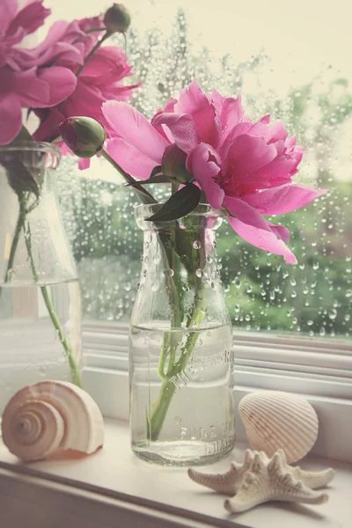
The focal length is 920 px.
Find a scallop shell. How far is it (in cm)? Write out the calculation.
Position in the image: (279, 423)
Edges: (239, 402), (314, 442)
Size in pixels = √((314 - 239)² + (442 - 402)²) = 85 px
True size ≈ 4.6 cm
Depth = focal length × true size / size in pixels = 920 × 4.6 / 85 = 49.8 cm
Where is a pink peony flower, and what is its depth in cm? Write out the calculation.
Position in the image: (219, 158)
Edges: (106, 102), (304, 206)
Size in pixels = √((304 - 106)² + (206 - 102)²) = 224 px
True size ≈ 11.2 cm
Depth = focal length × true size / size in pixels = 920 × 11.2 / 224 = 46.0 cm
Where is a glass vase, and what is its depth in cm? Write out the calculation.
Position in the image: (180, 345)
Edges: (179, 220), (182, 465)
Size in pixels = √((182 - 179)² + (465 - 220)²) = 245 px
True size ≈ 13.5 cm
Depth = focal length × true size / size in pixels = 920 × 13.5 / 245 = 50.7 cm
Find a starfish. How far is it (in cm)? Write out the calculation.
Position in the image: (264, 481)
Edges: (188, 474), (329, 481)
Size in pixels = √((329 - 188)² + (481 - 474)²) = 141 px
True size ≈ 6.9 cm
Depth = focal length × true size / size in pixels = 920 × 6.9 / 141 = 45.0 cm
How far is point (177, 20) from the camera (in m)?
0.62
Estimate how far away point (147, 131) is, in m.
0.47
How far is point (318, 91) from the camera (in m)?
0.56
